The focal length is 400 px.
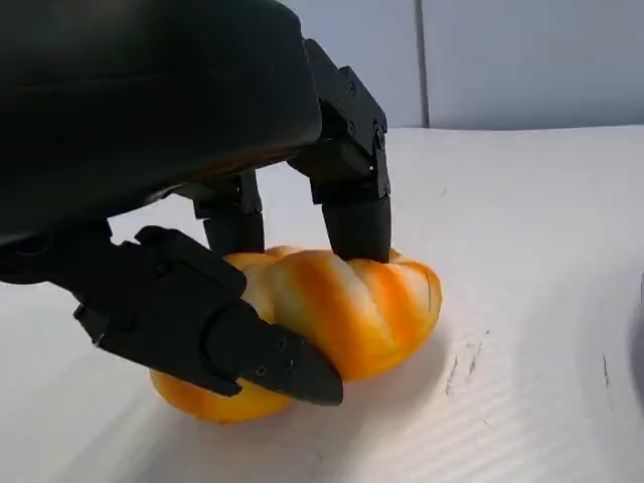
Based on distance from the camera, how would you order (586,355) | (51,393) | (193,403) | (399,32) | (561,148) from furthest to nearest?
(399,32)
(561,148)
(51,393)
(586,355)
(193,403)

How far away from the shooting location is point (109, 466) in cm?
13.3

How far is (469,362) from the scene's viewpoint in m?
0.14

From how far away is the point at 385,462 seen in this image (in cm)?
11.8

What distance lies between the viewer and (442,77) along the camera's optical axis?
377mm

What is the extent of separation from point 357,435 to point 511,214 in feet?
0.54

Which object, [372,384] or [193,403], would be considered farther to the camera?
[372,384]

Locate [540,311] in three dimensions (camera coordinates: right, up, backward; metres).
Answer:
(0.087, -0.028, -0.160)

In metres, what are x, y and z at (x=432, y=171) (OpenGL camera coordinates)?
(0.081, 0.056, -0.308)

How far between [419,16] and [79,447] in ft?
1.30

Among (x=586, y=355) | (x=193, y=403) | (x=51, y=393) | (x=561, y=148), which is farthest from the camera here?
(x=561, y=148)

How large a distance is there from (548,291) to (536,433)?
0.234ft

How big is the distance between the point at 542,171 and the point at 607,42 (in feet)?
0.44

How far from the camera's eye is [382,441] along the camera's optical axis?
0.406 ft

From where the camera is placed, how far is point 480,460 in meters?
0.11

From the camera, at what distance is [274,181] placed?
1.169ft

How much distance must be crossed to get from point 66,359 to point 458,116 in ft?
1.22

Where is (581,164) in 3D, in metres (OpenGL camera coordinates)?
(0.176, 0.055, -0.273)

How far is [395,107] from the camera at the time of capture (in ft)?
1.36

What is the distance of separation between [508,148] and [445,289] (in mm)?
192

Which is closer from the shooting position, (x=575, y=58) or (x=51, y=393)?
(x=51, y=393)

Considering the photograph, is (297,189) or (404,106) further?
(404,106)

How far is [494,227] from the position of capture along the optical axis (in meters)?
0.22
